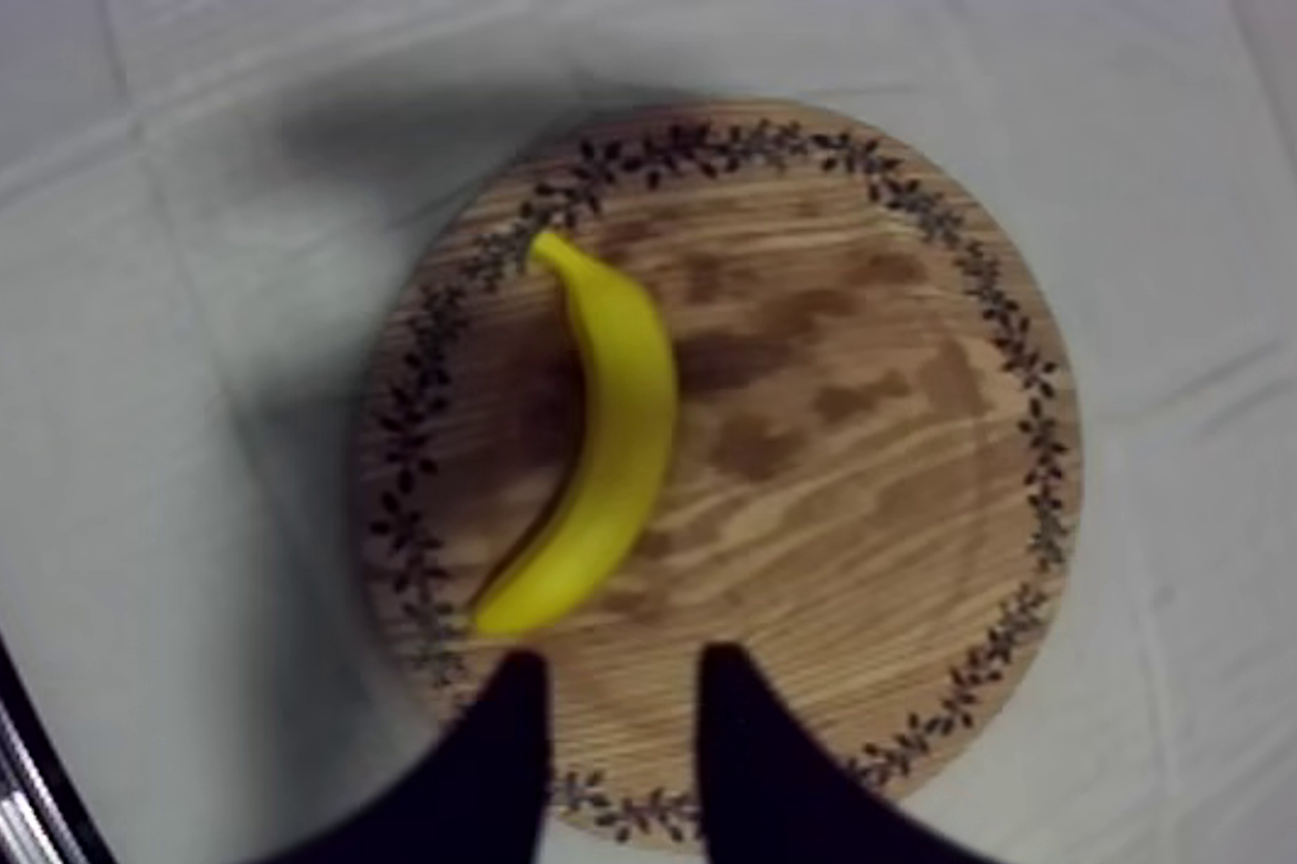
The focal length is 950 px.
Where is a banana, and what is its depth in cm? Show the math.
Pixel: (577, 548)
Opposite edges: (559, 619), (614, 270)
Span in the image = √((614 − 559)² + (619 − 270)²) = 353 px
True span ≈ 12.6 cm
Depth = focal length × true span / span in the image = 950 × 12.6 / 353 = 33.9 cm
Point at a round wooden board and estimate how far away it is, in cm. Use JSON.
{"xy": [857, 541], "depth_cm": 38.2}
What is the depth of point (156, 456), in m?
0.32
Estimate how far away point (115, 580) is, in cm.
32.3
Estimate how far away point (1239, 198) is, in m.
0.42
